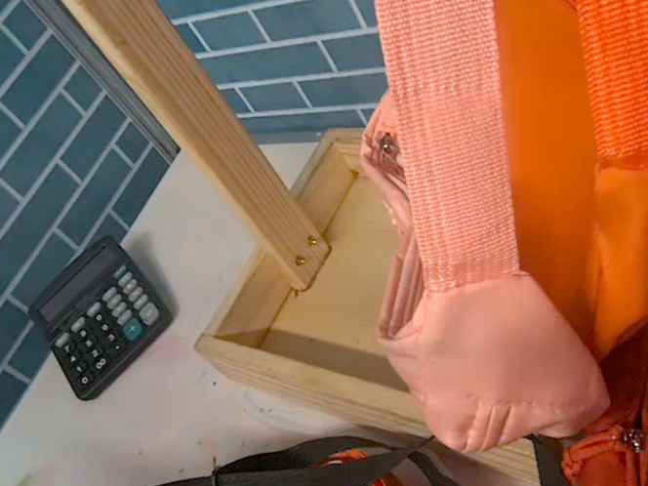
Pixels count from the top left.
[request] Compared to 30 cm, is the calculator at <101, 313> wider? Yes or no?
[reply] No
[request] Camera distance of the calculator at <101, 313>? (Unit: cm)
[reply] 67.6 cm
